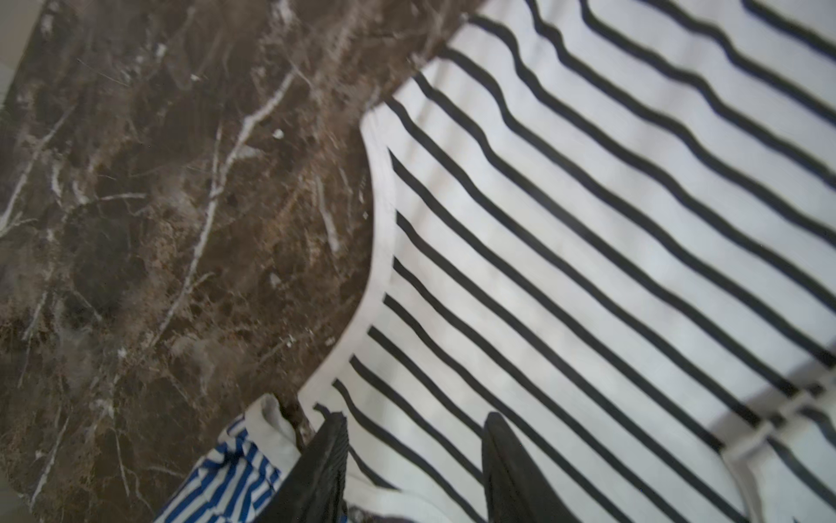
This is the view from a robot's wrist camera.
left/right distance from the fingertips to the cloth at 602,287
Close to 9.1 centimeters to the right.
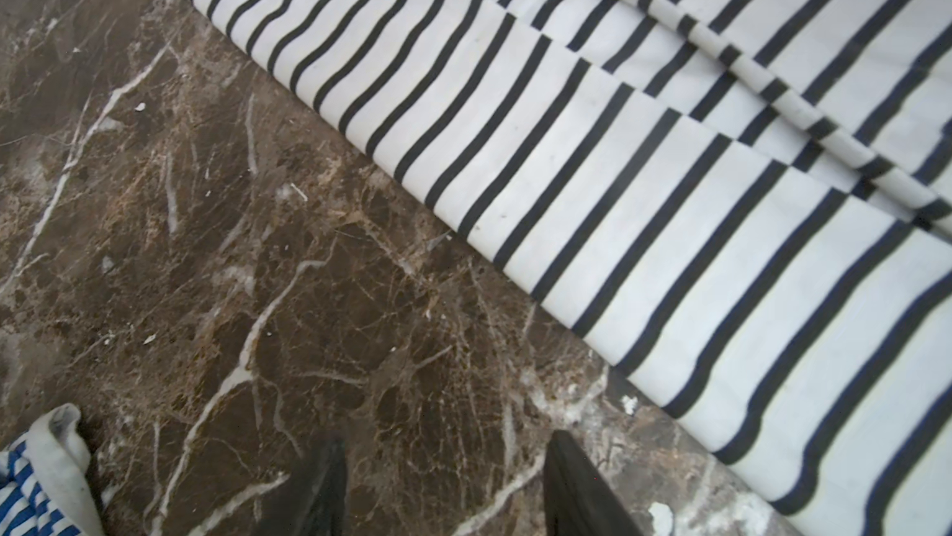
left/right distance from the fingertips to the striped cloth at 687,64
Close to 9.4 centimeters to the right.
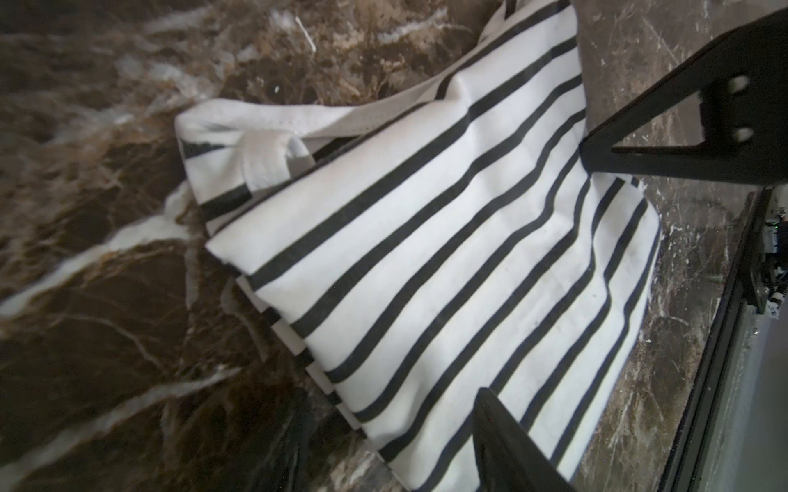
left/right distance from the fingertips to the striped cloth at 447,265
Close to 2.3 centimeters to the right.
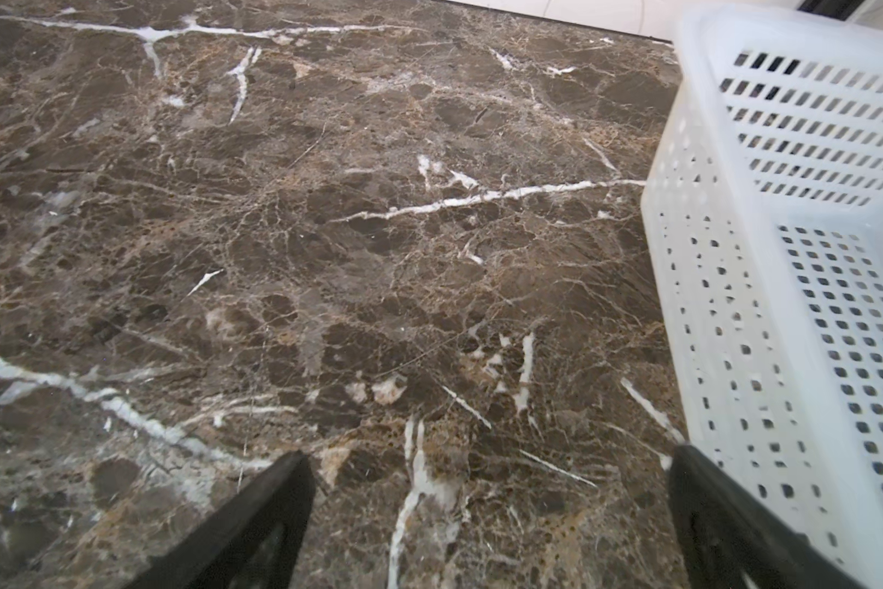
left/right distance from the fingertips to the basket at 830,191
Close to 23.8 centimeters to the right.
